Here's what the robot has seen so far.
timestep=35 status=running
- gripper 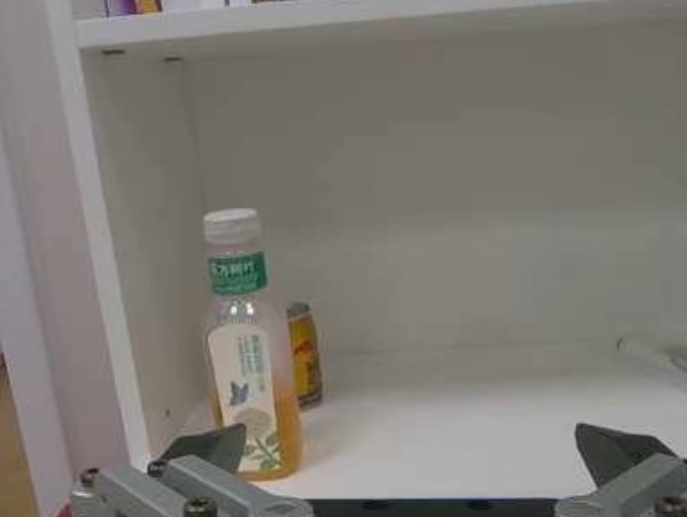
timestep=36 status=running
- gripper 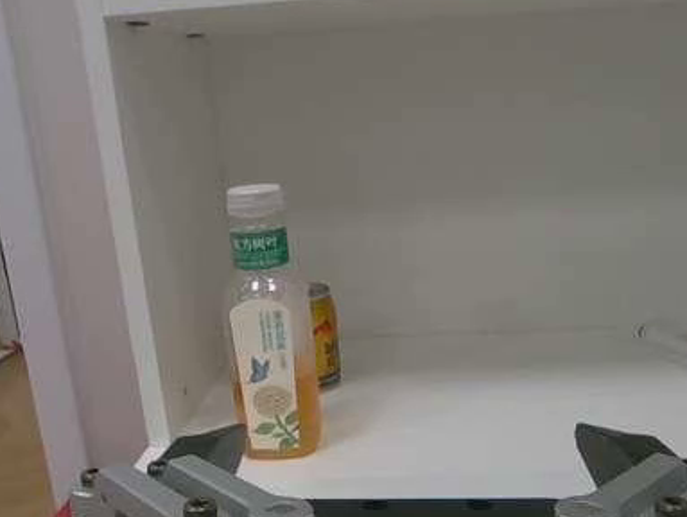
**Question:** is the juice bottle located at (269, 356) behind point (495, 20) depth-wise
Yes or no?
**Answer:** No.

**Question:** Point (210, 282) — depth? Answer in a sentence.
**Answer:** The photo places point (210, 282) at a depth of 70.1 cm.

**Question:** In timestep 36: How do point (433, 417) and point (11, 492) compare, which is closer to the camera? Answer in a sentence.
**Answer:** Of the two, point (433, 417) and point (11, 492), the one nearest the camera is point (433, 417).

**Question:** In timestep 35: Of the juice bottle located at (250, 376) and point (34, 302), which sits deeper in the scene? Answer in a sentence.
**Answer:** When the juice bottle located at (250, 376) and point (34, 302) are compared by camera distance, the farther is point (34, 302).

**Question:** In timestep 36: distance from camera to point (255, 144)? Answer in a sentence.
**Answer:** The photo places point (255, 144) at a depth of 74.2 cm.

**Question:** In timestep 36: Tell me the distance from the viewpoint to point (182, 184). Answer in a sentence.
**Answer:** The z-distance from the camera to point (182, 184) is 63.3 cm.

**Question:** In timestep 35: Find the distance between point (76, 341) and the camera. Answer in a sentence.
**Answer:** The photo places point (76, 341) at a depth of 81.8 cm.

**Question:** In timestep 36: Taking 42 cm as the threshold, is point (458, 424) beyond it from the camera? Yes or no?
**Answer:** Yes.

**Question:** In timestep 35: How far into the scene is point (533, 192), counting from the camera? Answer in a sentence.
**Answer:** The distance between the lens and point (533, 192) is 72.7 cm.

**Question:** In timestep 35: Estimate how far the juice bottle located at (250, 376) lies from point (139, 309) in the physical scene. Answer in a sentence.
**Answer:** The 3D distance between point (139, 309) and the juice bottle located at (250, 376) comes to 12.0 cm.

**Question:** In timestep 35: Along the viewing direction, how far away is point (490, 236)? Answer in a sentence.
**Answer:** Point (490, 236) sits 74.1 cm from the camera.

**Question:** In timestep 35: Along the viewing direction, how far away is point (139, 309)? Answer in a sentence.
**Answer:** The distance from the camera to point (139, 309) is 57.2 cm.

